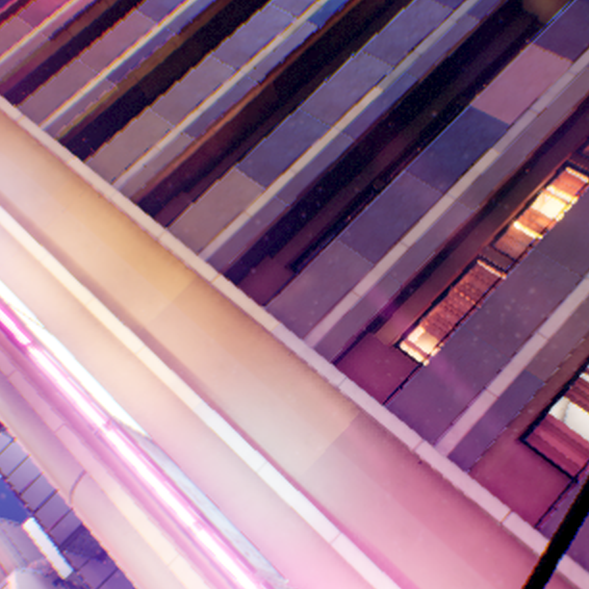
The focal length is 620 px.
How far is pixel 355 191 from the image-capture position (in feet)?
47.7

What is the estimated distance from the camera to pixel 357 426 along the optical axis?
10240mm

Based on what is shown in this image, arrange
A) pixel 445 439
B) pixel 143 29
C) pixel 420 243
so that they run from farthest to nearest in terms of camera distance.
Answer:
pixel 143 29 → pixel 420 243 → pixel 445 439

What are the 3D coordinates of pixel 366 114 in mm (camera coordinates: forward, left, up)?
(13709, -1628, 3697)

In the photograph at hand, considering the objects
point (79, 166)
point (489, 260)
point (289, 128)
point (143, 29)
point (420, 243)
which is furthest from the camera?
point (143, 29)

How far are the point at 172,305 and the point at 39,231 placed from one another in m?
4.15

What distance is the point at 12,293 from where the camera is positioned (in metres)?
13.5

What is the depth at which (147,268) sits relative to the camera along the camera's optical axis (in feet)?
44.2

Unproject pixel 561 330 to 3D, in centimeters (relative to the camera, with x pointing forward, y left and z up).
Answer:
(985, -449, -61)

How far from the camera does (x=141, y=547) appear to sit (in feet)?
33.7

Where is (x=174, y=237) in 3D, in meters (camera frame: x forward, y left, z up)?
(13.26, 2.33, 1.03)

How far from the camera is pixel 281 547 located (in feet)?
31.3

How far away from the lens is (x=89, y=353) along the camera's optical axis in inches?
503

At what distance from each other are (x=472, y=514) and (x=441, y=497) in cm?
55

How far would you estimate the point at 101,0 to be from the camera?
18.8 meters

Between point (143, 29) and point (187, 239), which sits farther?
point (143, 29)

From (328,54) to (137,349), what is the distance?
9405 millimetres

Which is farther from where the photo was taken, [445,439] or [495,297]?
[495,297]

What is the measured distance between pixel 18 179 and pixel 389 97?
8905mm

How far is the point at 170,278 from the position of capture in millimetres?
13168

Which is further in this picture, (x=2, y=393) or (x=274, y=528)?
(x=2, y=393)

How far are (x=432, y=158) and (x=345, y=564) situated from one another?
26.1ft

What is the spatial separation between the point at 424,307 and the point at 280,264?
346 cm
